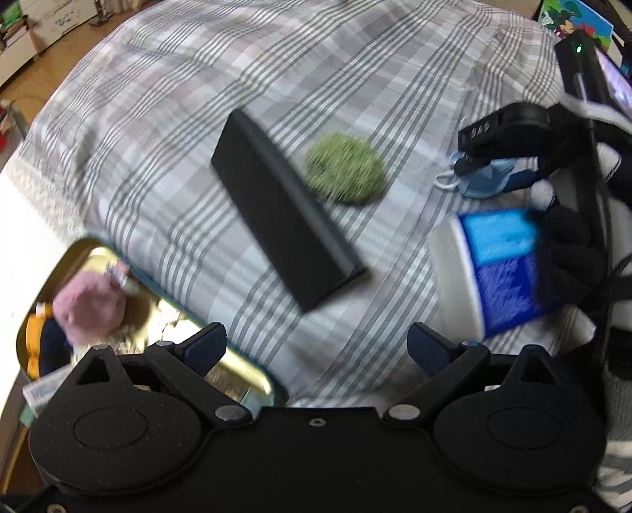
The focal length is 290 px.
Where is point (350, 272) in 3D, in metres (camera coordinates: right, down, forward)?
(0.020, 0.009, 0.180)

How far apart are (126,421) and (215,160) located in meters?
0.236

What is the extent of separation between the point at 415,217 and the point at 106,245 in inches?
12.94

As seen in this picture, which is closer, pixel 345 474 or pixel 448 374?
pixel 345 474

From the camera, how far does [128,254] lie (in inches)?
10.38

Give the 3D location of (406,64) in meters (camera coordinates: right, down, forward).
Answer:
(0.132, -0.293, 0.362)

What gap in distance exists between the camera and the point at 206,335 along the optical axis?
11.0 cm

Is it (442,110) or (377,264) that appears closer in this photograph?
(377,264)

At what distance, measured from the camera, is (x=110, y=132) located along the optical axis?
27.0cm

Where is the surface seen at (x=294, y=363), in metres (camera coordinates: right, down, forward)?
(-0.020, 0.088, 0.232)

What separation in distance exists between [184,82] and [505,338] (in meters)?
0.457

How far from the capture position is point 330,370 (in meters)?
0.227

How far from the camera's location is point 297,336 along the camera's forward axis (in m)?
0.228

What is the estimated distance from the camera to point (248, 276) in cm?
23.2

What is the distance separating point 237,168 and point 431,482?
0.232 metres

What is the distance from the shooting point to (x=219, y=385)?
235 mm

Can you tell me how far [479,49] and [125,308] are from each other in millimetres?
722

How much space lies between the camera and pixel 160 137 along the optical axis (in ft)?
0.885

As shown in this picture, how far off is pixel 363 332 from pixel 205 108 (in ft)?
0.966

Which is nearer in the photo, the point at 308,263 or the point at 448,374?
the point at 448,374

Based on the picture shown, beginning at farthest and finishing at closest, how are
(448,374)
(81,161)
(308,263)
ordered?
(81,161) > (308,263) > (448,374)

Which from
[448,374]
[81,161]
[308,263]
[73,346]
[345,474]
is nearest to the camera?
[345,474]

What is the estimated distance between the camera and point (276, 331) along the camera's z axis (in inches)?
9.07
